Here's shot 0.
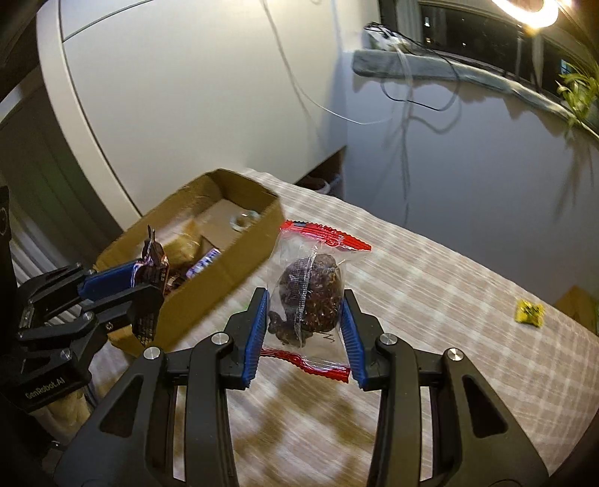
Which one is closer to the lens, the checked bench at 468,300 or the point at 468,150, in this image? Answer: The checked bench at 468,300
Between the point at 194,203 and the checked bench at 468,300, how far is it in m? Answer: 0.402 m
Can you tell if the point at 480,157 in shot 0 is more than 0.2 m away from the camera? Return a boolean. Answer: True
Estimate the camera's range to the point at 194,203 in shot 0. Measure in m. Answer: 0.342 m
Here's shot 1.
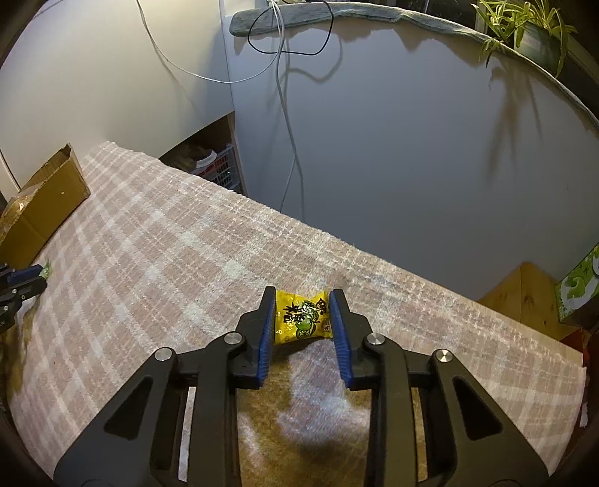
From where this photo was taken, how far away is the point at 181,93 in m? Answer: 0.441 m
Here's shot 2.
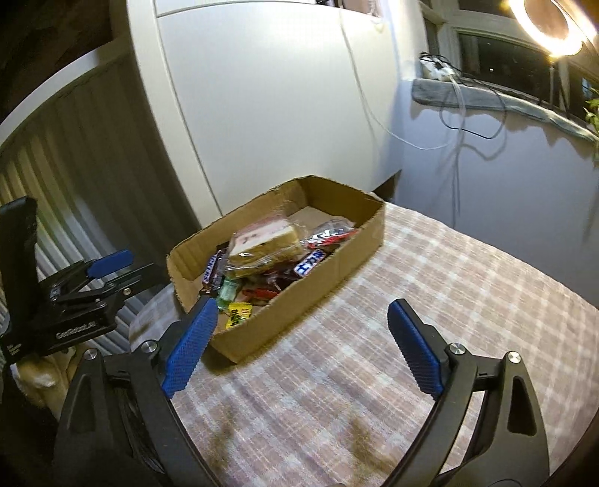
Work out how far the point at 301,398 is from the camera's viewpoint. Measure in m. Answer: 0.171 m
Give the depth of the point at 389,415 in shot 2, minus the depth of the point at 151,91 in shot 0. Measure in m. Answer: -0.099 m
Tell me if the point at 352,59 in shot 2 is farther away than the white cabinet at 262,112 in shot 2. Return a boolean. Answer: True
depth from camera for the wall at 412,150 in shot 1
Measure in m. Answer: 0.428 m
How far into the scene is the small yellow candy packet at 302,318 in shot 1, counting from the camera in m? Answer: 0.109 m
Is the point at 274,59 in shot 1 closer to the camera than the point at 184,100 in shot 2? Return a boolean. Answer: False
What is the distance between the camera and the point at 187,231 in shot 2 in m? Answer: 0.443 m
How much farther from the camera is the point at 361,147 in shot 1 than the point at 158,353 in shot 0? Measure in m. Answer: 0.434 m
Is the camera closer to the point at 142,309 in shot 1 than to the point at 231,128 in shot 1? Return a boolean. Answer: True
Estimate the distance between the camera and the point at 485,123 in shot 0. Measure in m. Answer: 0.365 m
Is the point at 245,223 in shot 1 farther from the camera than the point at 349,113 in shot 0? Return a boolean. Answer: False
